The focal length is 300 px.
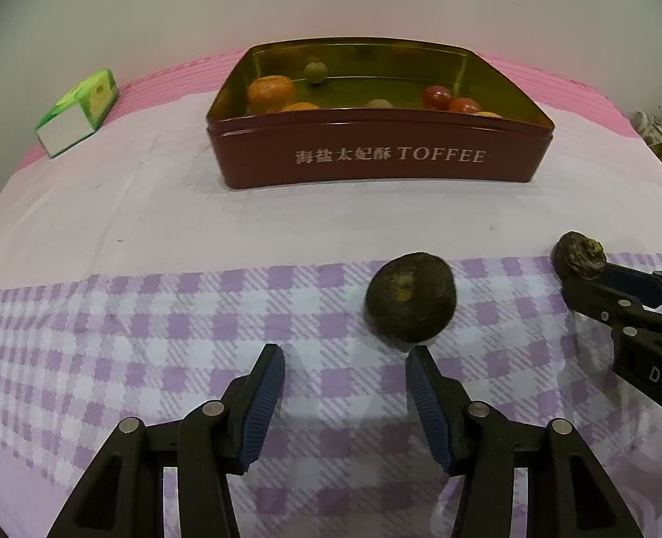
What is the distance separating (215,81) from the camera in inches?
11.71

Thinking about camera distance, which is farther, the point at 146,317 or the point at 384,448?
the point at 146,317

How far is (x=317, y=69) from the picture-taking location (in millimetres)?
252

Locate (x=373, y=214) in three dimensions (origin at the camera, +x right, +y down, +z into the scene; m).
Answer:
(0.025, -0.031, 0.169)

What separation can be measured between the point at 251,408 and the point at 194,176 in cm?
17.7

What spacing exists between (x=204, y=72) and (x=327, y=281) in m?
0.380

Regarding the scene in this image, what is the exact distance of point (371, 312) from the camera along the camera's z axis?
12.3 centimetres

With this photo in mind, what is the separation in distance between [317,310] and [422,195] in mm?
99

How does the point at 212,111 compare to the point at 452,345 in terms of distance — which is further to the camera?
the point at 212,111

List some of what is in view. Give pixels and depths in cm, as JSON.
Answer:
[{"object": "wrinkled dark fruit", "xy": [578, 255], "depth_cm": 12.7}, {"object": "dark red tin", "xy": [381, 159], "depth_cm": 17.2}, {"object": "purple checked cloth", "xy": [101, 323], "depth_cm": 13.4}]

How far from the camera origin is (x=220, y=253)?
0.157m

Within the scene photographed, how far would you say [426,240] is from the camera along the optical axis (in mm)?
158

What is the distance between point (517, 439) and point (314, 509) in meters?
0.083

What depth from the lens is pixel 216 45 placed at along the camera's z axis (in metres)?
0.347

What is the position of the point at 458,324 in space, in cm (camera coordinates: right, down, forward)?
(6.1, 2.7, 13.2)

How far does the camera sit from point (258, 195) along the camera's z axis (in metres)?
0.180

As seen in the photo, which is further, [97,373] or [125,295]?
[125,295]

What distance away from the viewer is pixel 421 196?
176 millimetres
